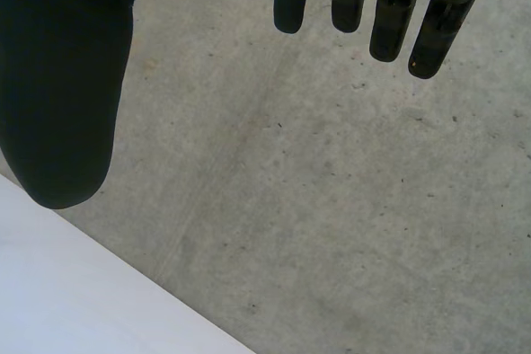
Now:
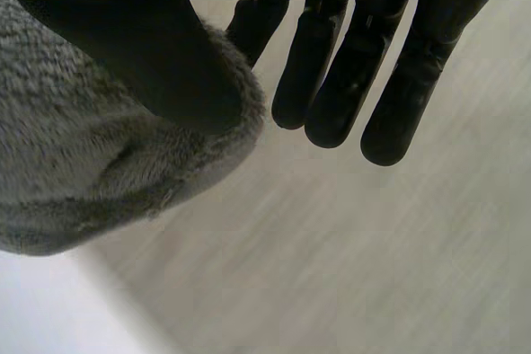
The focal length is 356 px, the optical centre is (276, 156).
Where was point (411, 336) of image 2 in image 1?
[359, 275]
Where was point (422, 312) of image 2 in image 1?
[363, 259]
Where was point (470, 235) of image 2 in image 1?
[388, 205]
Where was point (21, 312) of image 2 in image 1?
[114, 316]
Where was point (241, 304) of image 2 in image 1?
[247, 277]
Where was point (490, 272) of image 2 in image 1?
[402, 227]
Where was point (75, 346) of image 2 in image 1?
[152, 327]
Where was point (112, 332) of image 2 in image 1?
[169, 313]
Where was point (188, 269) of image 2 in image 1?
[207, 261]
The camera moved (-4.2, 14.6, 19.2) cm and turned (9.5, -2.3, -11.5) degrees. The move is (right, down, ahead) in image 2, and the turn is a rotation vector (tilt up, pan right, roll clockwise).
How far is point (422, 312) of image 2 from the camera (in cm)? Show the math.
Same point in image 1: (363, 259)
Lens distortion: small
With the camera's turn undone = (363, 259) rotated by (-9.5, 2.3, 11.5) degrees = (354, 346)
Shift in x = 354 - 422 = -68 px
Pixels from centre = 354 - 276 = 78 px
Depth = (focal length * move right - pixels from centre * move ahead) / shift = (356 * (-4.2) - 78 * 19.2) / (-68) = (-1495.2 - 1497.6) / (-68) = -2992.8 / (-68) = 44.0 cm
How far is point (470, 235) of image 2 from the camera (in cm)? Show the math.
Same point in image 1: (388, 205)
Lens distortion: small
With the camera's turn undone = (388, 205) rotated by (-9.5, 2.3, 11.5) degrees = (390, 292)
Shift in x = 390 - 470 = -80 px
Pixels from centre = 390 - 276 = 114 px
Depth = (focal length * move right - pixels from centre * move ahead) / shift = (356 * (-4.2) - 114 * 19.2) / (-80) = (-1495.2 - 2188.8) / (-80) = -3684 / (-80) = 46.0 cm
